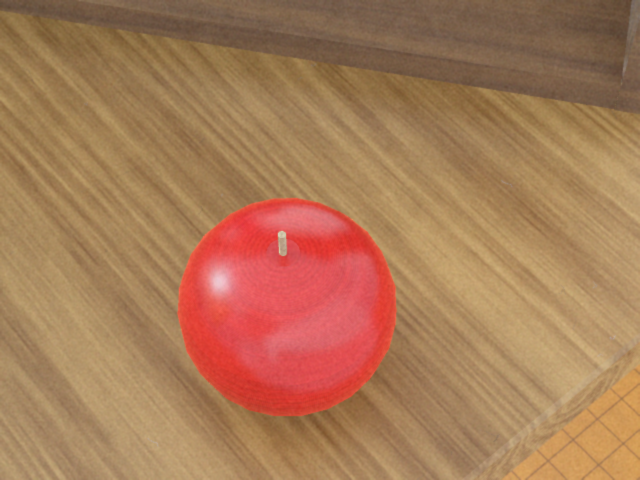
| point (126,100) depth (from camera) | 52 cm. |
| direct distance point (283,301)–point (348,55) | 16 cm. |
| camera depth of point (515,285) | 47 cm. |
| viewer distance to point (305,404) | 41 cm. |
